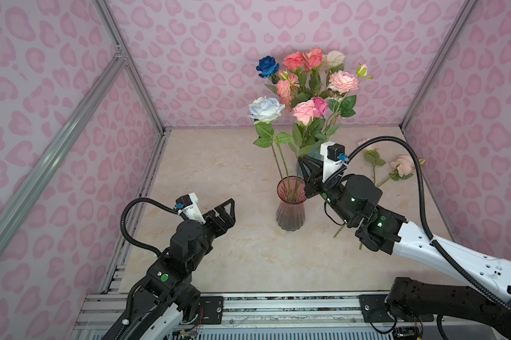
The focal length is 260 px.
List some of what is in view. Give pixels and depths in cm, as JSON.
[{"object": "coral pink artificial rose", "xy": [292, 61], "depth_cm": 81.4}, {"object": "blue artificial rose", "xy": [268, 67], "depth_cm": 79.3}, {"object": "pink carnation spray stem", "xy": [285, 86], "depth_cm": 76.3}]
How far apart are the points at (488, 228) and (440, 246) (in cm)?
52.3
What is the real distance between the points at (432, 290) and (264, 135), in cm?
54.0
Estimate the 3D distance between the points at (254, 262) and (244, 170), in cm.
37.5
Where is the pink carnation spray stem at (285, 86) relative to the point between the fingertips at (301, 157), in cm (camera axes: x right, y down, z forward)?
-3.9, -20.9, 8.3
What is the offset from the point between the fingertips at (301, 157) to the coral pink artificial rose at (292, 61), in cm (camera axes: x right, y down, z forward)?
-1.1, -30.4, 13.4
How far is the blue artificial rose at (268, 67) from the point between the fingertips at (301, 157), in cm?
31.3
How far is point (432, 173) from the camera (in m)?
1.079
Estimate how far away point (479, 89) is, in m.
0.836
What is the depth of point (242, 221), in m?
0.937
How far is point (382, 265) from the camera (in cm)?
83.3
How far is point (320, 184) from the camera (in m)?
0.603
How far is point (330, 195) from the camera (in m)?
0.586
